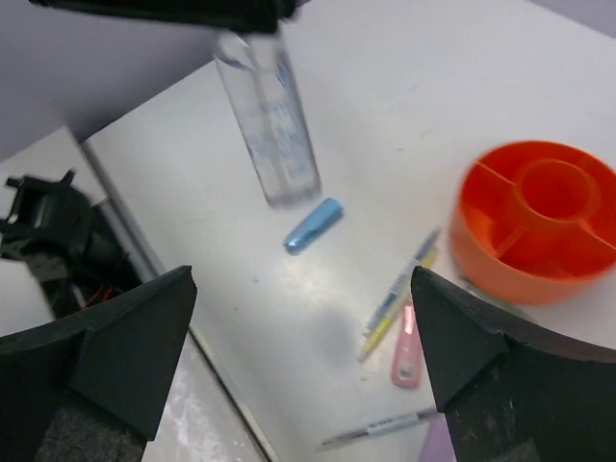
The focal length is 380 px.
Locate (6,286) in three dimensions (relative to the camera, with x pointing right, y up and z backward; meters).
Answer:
(-0.410, -0.077, -0.493)

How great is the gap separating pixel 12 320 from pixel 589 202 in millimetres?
641

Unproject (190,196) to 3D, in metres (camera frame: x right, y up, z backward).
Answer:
(-0.174, 0.043, -0.518)

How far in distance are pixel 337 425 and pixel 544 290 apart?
0.23m

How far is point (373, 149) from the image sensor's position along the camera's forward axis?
51.0 centimetres

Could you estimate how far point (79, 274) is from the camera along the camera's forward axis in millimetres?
424

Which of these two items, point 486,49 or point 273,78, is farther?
point 486,49

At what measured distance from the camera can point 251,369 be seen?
1.303 feet

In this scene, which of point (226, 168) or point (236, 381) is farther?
point (226, 168)

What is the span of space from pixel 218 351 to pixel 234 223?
15.9 cm

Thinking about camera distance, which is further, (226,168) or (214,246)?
(226,168)

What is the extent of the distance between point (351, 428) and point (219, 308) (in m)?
0.19

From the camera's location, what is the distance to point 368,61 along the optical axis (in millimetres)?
596

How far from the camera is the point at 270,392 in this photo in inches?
15.09

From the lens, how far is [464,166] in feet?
1.56

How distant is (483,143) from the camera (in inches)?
19.25

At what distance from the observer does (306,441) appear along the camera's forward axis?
0.36 metres

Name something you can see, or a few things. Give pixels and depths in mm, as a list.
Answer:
- pink marker (404,359): 367 mm
